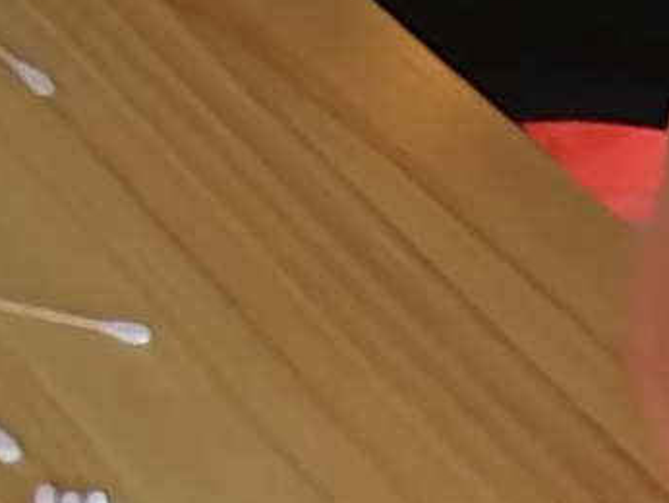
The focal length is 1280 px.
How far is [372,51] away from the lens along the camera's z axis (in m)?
0.339

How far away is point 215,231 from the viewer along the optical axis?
0.320 m

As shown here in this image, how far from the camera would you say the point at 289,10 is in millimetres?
342

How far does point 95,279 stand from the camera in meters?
0.317

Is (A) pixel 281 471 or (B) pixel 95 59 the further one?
(B) pixel 95 59

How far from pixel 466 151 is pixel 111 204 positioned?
3.56 inches

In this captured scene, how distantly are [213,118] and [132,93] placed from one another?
0.077 feet

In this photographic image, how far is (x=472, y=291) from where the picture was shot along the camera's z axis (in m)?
0.308

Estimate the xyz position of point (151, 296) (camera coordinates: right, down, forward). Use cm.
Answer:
(-4.4, 1.1, 31.2)

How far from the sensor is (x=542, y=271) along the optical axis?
1.011 feet

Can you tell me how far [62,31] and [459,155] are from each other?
0.112m

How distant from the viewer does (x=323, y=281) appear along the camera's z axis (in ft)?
1.025

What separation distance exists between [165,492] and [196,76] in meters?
0.111

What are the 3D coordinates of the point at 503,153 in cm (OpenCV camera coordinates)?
(4.3, -2.5, 32.4)

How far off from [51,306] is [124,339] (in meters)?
0.022

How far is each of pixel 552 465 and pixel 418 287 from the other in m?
0.055

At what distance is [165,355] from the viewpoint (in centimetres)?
30.5

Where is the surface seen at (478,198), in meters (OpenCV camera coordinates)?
(0.036, -0.013, 0.319)

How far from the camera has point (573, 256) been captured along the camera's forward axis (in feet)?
1.013

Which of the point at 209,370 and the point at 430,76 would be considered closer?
the point at 209,370
